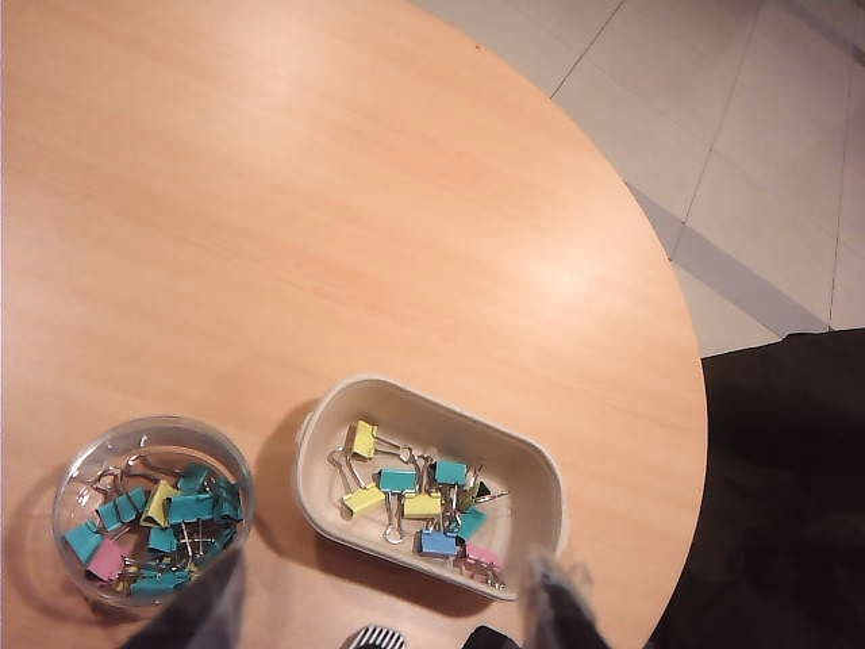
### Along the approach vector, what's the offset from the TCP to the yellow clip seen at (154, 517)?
0.188 metres forward.

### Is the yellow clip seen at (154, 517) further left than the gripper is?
yes

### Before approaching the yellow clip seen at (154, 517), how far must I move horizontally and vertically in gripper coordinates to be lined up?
0.157 metres left and 0.185 metres down.

